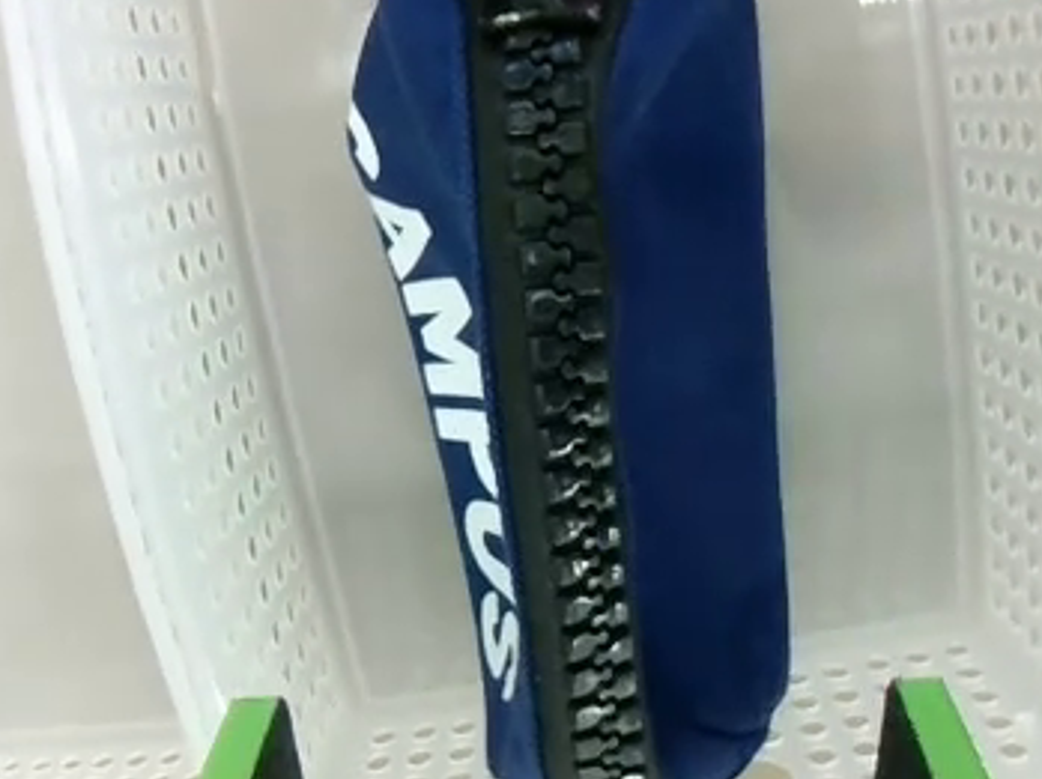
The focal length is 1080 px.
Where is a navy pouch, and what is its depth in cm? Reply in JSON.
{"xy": [556, 132], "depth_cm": 17.8}
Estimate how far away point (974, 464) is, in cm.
28.6
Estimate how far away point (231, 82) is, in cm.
26.5
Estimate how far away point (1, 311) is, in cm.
28.0
